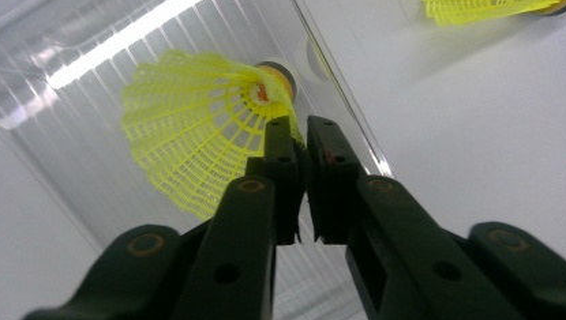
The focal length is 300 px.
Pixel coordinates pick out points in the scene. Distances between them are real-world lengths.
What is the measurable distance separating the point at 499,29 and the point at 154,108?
0.195m

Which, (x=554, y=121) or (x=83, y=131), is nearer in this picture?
(x=83, y=131)

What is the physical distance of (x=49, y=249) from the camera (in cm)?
17.0

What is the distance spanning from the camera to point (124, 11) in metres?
0.151

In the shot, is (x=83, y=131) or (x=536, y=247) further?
(x=83, y=131)

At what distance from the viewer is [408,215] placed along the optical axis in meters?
0.065

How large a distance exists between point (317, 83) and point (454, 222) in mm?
125

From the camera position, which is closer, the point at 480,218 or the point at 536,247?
the point at 536,247

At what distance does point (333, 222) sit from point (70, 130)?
153 millimetres

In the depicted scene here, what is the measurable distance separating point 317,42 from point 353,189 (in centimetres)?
10.9

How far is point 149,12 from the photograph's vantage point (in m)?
0.152

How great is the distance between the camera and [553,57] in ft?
0.569

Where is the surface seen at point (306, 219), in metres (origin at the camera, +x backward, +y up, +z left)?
(-0.179, -0.036, -0.014)

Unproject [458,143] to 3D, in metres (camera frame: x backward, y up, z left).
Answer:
(-0.178, 0.010, -0.107)

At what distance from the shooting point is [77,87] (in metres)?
0.156

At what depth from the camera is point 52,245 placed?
0.557 ft

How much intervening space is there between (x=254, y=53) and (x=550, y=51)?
17.3 cm

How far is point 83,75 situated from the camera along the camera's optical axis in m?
0.155

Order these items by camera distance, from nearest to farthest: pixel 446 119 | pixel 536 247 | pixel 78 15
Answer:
1. pixel 536 247
2. pixel 78 15
3. pixel 446 119

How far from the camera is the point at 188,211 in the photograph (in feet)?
0.565

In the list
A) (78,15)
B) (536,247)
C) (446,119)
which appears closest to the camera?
(536,247)

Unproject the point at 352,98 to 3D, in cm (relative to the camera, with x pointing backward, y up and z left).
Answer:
(-16.8, 3.5, -3.9)

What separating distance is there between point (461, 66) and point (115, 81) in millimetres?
193
